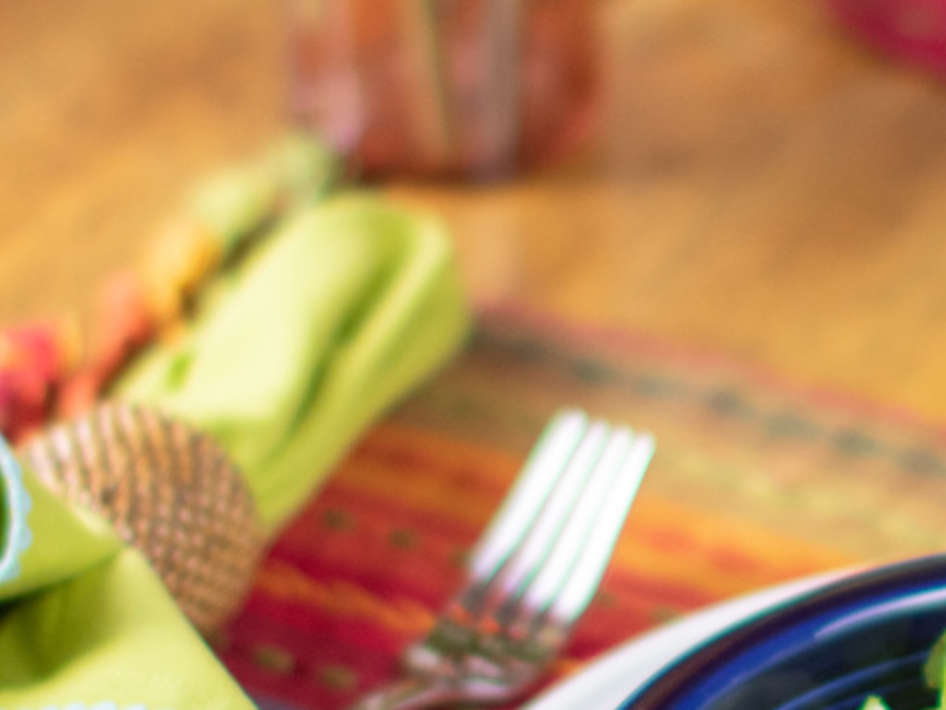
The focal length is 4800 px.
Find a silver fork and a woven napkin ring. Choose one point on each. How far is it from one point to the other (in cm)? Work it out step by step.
Silver fork: at (513, 583), depth ≈ 97.0 cm
Woven napkin ring: at (161, 502), depth ≈ 95.6 cm
Offset across the image ≈ 7.1 cm
Depth offset = 97.0 − 95.6 = 1.4 cm
Straight-line distance = √(offset across the image² + depth offset²) = √(7.1² + 1.4²) = 7.2 cm
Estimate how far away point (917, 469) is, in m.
1.027
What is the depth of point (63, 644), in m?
0.907
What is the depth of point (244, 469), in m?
0.984
